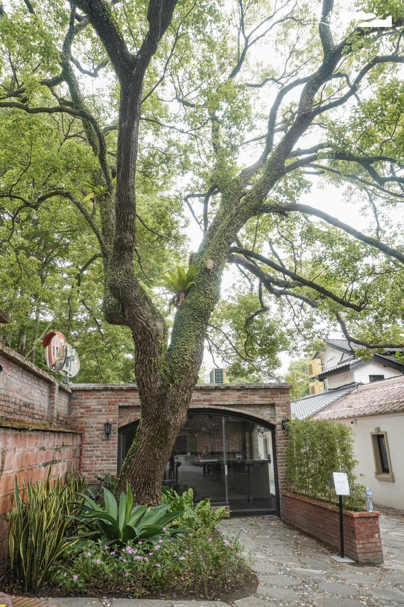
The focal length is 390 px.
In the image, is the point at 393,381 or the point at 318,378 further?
the point at 318,378

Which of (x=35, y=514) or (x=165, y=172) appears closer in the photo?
(x=35, y=514)

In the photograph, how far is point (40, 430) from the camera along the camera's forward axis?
15.2 ft

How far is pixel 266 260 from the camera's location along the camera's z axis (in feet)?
23.5

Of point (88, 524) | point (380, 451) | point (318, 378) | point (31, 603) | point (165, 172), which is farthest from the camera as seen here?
point (318, 378)

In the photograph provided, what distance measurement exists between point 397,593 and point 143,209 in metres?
8.83

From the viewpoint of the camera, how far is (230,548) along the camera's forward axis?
14.4 ft

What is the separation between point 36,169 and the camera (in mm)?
5887

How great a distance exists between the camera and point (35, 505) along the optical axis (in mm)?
3635

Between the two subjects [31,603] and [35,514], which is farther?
[35,514]

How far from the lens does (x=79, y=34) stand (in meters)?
7.49

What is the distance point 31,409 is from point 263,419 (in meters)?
5.67

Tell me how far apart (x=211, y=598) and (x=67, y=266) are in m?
12.7

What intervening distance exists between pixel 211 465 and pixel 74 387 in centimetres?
359

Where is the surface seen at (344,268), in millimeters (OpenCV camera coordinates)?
(2510, -612, 6859)

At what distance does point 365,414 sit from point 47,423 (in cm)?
852

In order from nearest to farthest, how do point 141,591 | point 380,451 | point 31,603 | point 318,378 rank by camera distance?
point 31,603
point 141,591
point 380,451
point 318,378

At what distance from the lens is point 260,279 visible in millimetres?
8000

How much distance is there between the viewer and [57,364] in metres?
6.65

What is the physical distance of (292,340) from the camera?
9.13 meters

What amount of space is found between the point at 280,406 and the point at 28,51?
321 inches

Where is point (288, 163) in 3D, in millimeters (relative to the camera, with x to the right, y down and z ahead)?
(1654, -2662, 7402)

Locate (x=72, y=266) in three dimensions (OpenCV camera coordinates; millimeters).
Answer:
(-4571, -1316, 13695)
